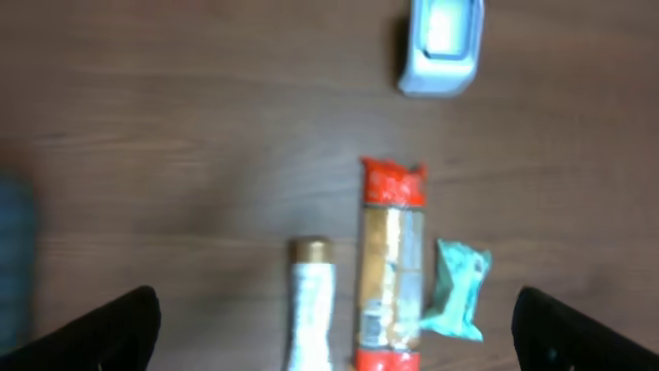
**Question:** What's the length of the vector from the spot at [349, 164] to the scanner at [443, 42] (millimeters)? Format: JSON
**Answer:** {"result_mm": 197}

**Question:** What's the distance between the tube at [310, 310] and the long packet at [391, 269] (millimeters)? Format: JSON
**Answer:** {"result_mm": 114}

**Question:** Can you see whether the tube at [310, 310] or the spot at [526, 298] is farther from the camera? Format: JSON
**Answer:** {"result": "tube at [310, 310]"}

